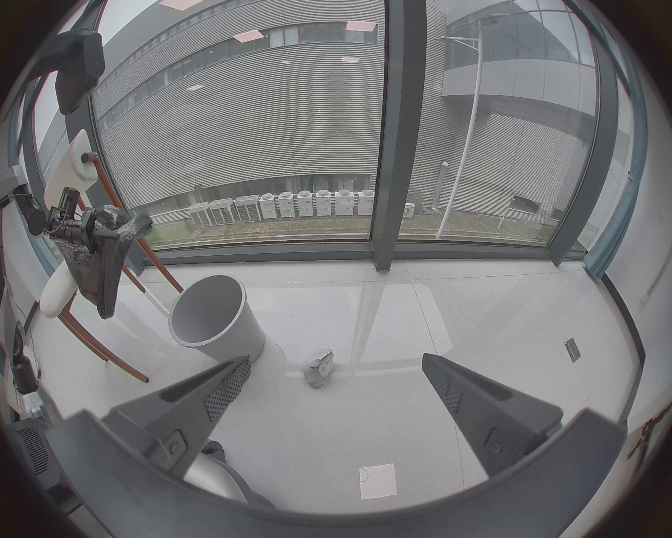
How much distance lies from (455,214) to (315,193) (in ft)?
2.331

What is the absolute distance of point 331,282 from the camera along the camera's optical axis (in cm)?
77.7

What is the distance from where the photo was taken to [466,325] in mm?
603

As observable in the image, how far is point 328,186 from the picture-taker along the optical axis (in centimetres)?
73.2

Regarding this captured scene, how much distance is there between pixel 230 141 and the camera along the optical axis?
0.560 metres

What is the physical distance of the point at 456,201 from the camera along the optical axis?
763 millimetres

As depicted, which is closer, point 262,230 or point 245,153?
point 245,153

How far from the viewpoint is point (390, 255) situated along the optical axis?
2.481 feet

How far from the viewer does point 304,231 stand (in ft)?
2.939

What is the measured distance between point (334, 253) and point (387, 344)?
467 millimetres

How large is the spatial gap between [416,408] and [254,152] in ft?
3.429

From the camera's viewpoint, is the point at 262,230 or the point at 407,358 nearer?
the point at 407,358

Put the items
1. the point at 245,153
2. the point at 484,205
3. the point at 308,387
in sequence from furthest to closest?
1. the point at 484,205
2. the point at 245,153
3. the point at 308,387

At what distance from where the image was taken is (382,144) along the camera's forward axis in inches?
22.81

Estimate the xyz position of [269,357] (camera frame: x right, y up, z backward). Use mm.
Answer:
(-218, -285, -546)

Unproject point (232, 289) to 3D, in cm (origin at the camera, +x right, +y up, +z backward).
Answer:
(-31.0, -5.8, -50.1)

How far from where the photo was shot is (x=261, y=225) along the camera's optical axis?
85.9 centimetres

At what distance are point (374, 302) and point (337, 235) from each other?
392mm

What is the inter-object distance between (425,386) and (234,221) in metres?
1.059

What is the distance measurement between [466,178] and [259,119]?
910 millimetres

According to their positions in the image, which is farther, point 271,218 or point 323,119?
point 271,218

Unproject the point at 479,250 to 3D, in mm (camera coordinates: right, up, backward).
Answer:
(823, 112, -869)

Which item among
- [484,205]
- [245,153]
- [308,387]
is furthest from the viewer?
[484,205]
